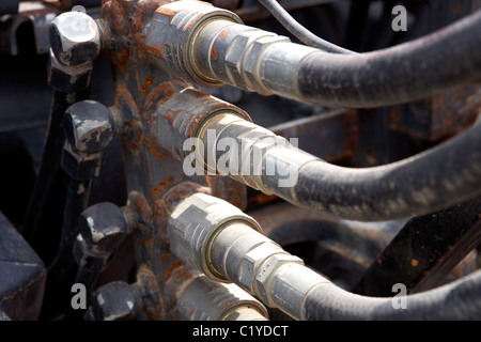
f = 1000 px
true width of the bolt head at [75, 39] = 3.3 cm
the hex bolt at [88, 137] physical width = 2.8 cm
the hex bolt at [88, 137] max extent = 4.9 cm
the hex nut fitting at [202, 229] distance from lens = 60.2 cm
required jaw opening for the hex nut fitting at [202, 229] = 4.4 cm
